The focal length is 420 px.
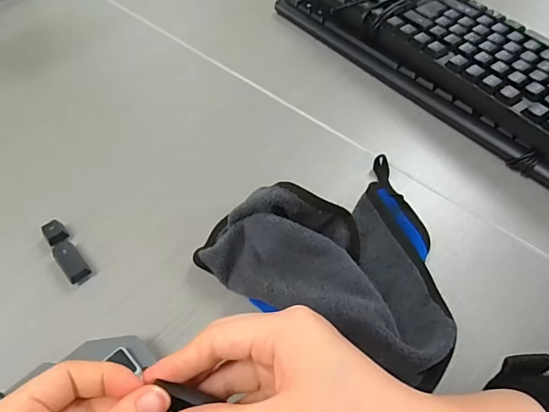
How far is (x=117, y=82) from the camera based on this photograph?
485 mm

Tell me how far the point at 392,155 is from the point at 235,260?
196 mm

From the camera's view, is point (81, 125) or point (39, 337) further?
point (81, 125)

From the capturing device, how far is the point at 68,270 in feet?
1.061

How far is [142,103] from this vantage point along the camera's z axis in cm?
46.5

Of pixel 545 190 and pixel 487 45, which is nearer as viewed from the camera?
pixel 545 190

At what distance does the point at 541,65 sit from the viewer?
0.397 meters

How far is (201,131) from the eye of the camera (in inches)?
17.23

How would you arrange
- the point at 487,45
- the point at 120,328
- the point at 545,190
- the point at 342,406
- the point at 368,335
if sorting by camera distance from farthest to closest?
the point at 487,45
the point at 545,190
the point at 120,328
the point at 368,335
the point at 342,406

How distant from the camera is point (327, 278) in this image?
0.286 meters

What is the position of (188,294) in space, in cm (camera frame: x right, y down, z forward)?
(-6.5, 6.8, 32.0)

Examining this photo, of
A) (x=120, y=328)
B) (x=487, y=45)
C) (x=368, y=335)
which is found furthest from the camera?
(x=487, y=45)

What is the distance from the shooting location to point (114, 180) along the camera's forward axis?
1.294 feet

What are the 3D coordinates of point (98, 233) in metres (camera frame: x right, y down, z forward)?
(-0.149, 0.023, 0.357)

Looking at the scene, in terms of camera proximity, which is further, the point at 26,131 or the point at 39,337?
the point at 26,131

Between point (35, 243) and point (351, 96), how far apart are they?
0.332 metres

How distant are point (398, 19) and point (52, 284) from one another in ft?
1.355

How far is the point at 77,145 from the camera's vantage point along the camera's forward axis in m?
0.423

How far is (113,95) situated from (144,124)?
0.062m

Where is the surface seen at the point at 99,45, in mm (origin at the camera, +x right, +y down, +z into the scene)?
(-216, -199, 522)

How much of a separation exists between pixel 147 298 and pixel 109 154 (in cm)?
17.0

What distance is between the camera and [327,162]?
40.0cm

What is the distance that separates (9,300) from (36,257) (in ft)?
0.125
